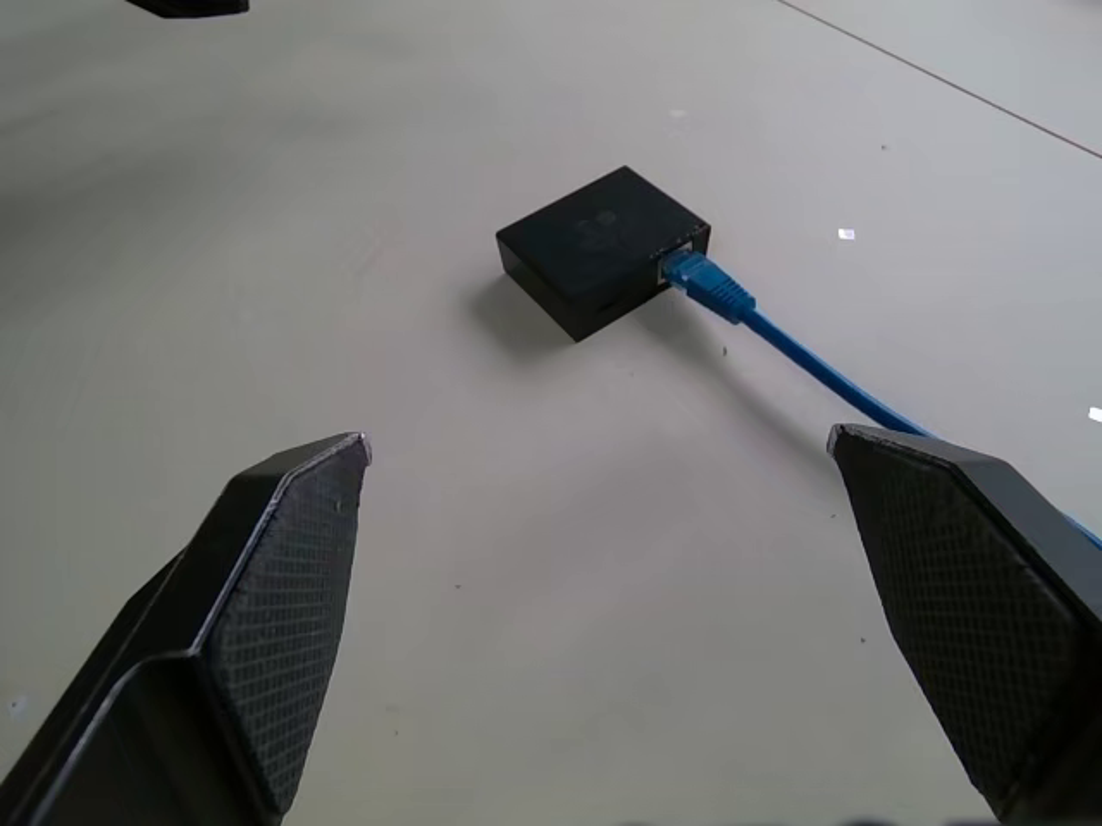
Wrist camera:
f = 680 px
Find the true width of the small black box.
5.7 cm.
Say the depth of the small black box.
21.8 cm.
